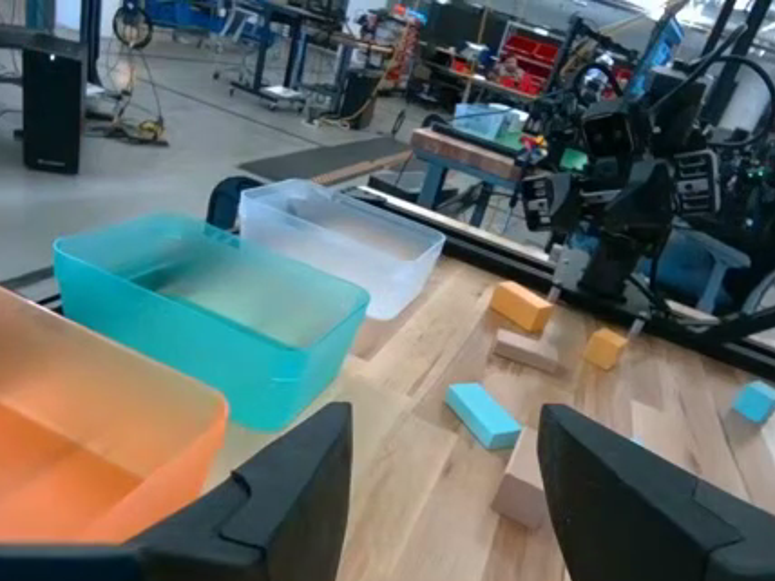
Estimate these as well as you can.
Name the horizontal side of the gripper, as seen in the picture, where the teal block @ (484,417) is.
right
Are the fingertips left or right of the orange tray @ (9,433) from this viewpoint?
right
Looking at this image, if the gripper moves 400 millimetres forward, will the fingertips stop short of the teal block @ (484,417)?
no
